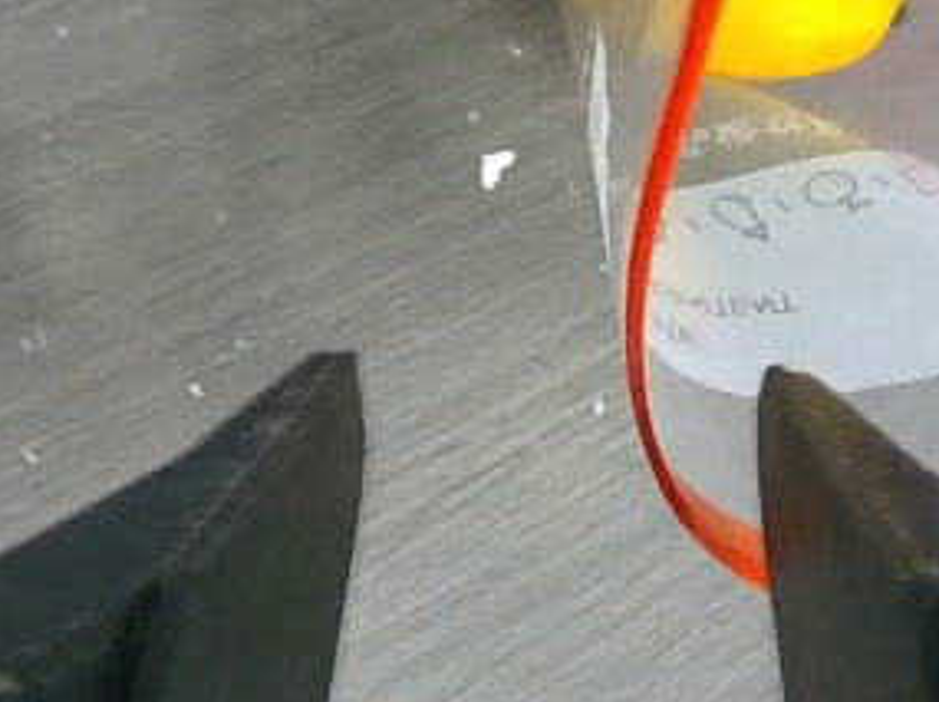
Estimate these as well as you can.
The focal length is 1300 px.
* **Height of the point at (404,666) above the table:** 0 millimetres
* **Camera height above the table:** 280 millimetres
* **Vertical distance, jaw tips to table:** 144 millimetres
